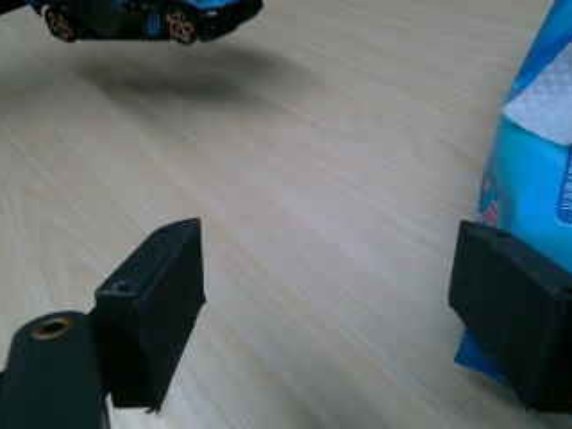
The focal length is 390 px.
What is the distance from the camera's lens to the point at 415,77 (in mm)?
257

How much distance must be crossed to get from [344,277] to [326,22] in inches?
9.93

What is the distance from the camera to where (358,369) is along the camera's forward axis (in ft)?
0.463

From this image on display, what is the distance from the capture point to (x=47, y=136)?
0.276 m

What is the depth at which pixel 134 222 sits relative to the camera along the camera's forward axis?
207mm

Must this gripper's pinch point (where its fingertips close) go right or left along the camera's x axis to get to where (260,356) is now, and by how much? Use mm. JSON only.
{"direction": "left", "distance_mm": 20}

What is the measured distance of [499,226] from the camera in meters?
0.127

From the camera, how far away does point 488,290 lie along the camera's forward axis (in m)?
0.082

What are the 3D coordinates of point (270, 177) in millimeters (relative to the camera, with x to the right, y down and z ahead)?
(-8, -20, 214)

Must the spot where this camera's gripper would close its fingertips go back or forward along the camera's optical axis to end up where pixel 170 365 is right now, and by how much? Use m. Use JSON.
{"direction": "back", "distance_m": 0.034}

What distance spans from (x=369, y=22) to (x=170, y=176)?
213 mm

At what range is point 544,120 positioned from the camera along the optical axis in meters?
0.125

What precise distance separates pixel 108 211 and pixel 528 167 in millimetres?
199

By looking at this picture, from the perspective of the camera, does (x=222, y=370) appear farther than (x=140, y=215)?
No

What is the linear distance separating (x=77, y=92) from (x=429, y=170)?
279mm

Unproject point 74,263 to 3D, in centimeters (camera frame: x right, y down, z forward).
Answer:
(-10.6, 2.5, 19.4)

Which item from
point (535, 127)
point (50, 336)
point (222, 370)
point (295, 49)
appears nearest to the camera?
point (50, 336)

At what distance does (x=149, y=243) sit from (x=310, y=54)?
25.4 centimetres

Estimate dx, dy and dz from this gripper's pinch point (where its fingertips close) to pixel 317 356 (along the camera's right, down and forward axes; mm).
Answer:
(2, 47, 34)

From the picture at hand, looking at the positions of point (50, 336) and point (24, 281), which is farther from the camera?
point (24, 281)

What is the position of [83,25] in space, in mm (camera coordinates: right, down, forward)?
(-128, -119, 244)

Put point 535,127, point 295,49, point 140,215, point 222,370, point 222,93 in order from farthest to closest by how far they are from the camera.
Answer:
point 295,49 > point 222,93 > point 140,215 > point 222,370 > point 535,127

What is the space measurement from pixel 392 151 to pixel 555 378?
0.161 meters

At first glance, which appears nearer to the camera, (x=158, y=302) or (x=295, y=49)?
(x=158, y=302)

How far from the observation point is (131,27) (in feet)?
0.754

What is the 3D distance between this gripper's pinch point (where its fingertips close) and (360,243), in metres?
0.070

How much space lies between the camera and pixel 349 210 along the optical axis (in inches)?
7.53
